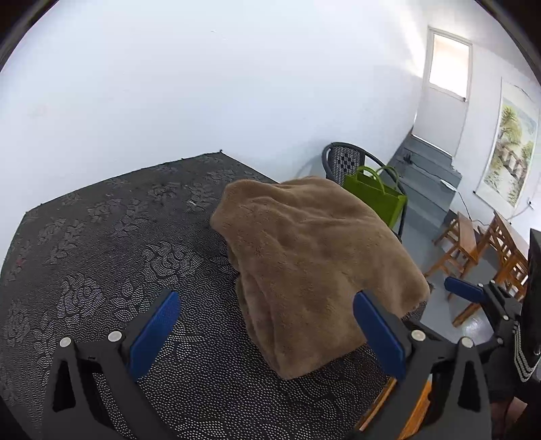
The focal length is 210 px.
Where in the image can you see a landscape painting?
(512, 151)

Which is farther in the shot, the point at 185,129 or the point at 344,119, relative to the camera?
the point at 344,119

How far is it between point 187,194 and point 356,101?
1.314 m

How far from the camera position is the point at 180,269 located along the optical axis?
29.3 cm

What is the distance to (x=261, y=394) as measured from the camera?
0.165 meters

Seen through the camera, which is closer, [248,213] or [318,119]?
[248,213]

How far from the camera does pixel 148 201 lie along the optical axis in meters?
0.439

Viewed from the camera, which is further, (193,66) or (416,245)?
(416,245)

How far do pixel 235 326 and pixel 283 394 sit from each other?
0.103m

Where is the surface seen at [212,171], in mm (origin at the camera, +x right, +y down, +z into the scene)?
(-166, -175, 618)

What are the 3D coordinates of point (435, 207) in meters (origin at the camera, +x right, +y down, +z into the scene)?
(2.528, -0.288, 2.254)

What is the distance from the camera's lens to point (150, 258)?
30.0 cm

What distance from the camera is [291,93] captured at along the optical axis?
80.3cm

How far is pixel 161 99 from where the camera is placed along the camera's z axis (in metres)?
0.505

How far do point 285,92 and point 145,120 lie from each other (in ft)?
1.985

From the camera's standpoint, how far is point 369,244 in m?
0.219

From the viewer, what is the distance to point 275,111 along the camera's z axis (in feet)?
2.684

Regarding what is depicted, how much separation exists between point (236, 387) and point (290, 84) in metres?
1.025
